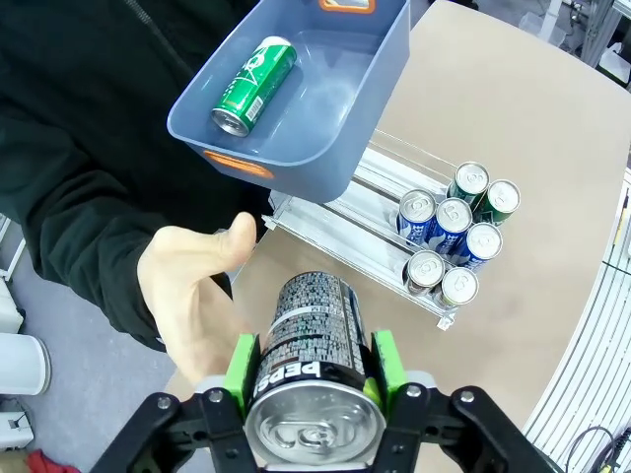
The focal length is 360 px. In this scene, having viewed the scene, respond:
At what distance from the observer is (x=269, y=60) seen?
1.307 feet

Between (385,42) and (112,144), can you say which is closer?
(385,42)

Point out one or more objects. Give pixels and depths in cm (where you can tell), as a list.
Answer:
- single green can (254, 83): 39.3 cm
- blue tub (267, 163)

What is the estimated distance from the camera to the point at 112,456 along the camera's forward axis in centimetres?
7.1

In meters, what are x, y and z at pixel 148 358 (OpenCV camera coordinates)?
(-0.846, 0.601, 1.575)

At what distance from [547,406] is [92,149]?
95.7 cm

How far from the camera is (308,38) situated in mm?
459

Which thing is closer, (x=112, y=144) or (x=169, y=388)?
(x=112, y=144)

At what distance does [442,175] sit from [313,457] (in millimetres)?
606

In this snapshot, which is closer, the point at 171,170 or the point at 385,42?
the point at 385,42

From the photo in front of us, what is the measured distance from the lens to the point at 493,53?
0.685 m

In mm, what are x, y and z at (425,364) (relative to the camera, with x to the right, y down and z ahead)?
(183, 212, 554)

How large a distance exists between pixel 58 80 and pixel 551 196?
835mm

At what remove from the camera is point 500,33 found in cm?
69.8

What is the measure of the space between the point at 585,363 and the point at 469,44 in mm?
781

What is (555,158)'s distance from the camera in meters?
0.596

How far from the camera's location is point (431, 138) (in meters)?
0.657

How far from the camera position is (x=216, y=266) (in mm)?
218
